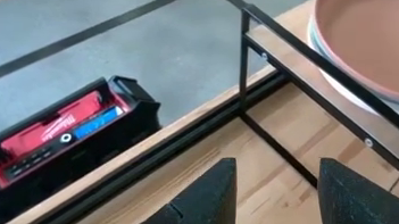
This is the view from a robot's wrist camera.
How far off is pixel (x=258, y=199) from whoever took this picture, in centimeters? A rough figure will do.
42 cm, roughly.
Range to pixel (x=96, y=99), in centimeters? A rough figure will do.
111 cm.
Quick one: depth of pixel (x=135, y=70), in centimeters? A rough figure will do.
Pixel (x=135, y=70) sits about 180 cm away.
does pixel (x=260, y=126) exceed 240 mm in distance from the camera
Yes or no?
Yes
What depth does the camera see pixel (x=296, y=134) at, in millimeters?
The camera is 471 mm from pixel (x=296, y=134).
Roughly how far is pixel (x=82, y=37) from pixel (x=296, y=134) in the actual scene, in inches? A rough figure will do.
roughly 67 in
